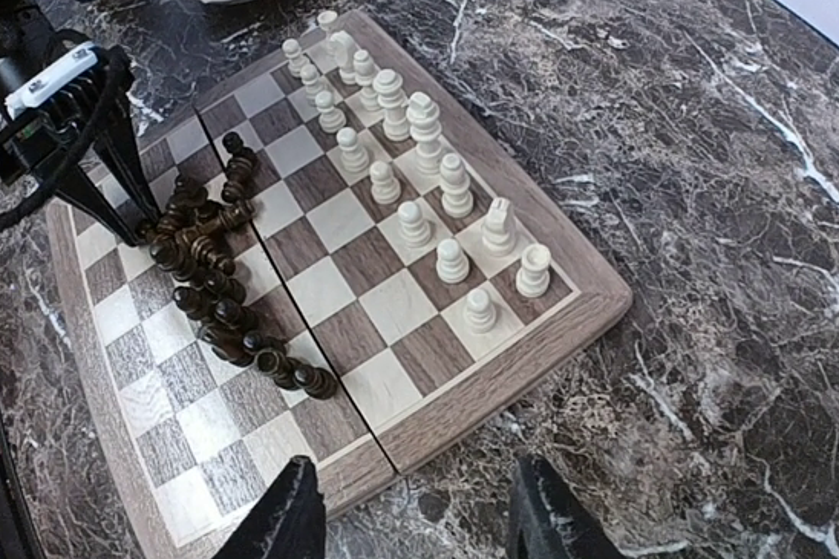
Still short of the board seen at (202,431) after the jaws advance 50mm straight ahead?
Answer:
Yes.
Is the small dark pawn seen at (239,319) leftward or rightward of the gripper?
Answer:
That's left.
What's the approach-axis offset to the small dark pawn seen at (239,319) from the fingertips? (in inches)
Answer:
5.6in forward.
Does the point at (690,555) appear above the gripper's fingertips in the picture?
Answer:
No.
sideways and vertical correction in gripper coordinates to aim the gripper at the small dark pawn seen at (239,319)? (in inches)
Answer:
In the gripper frame, pointing the fingers straight at the small dark pawn seen at (239,319) calls for a shift of 3.5in to the left and 2.8in down.
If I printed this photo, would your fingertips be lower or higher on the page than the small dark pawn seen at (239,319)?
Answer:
The fingertips are lower in the photo.
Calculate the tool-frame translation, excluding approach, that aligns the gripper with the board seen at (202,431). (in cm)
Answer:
The sideways and vertical offset from the gripper's axis to the board seen at (202,431) is 10.9cm to the left and 11.6cm down.
